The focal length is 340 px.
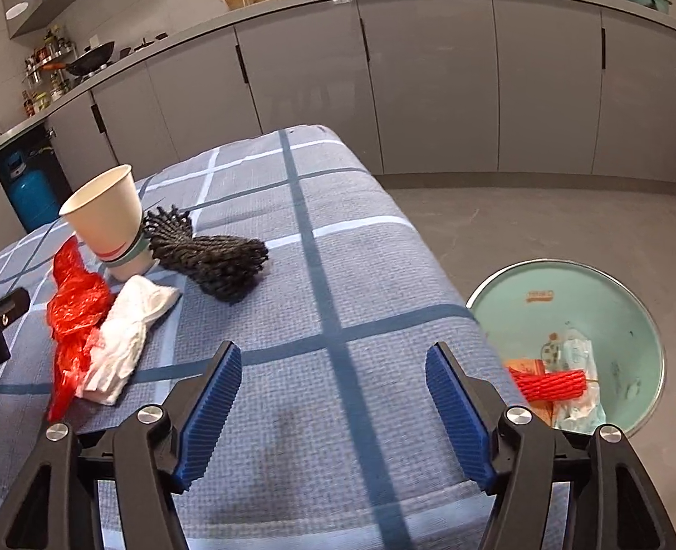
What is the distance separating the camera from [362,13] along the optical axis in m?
0.832

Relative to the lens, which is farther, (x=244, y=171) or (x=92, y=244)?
(x=244, y=171)

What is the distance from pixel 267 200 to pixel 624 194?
1432 millimetres

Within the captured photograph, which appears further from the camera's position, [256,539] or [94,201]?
[94,201]

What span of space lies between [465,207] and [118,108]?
59.13 inches

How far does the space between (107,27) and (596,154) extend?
264.7cm

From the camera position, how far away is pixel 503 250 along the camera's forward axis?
929 mm

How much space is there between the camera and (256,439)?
0.472 ft

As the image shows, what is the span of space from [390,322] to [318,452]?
0.080 m

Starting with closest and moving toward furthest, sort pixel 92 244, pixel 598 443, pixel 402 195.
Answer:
pixel 598 443 → pixel 92 244 → pixel 402 195

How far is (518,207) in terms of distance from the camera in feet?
3.478

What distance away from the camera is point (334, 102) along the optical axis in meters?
1.063

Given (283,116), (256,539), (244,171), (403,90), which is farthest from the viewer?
(283,116)

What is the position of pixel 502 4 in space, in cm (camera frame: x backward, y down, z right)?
(-71.1, -81.2, 50.8)

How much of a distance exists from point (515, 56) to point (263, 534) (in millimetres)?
1220

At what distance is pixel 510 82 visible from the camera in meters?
0.884

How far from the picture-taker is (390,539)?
3.92 inches

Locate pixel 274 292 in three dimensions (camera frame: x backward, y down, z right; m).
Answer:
(-0.223, 0.012, -0.041)

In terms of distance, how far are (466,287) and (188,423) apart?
868 mm

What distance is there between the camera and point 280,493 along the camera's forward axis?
4.77 inches

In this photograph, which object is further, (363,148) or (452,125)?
(363,148)

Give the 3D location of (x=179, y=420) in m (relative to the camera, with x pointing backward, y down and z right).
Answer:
(-0.074, 0.037, -0.040)

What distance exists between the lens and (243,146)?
46.1cm
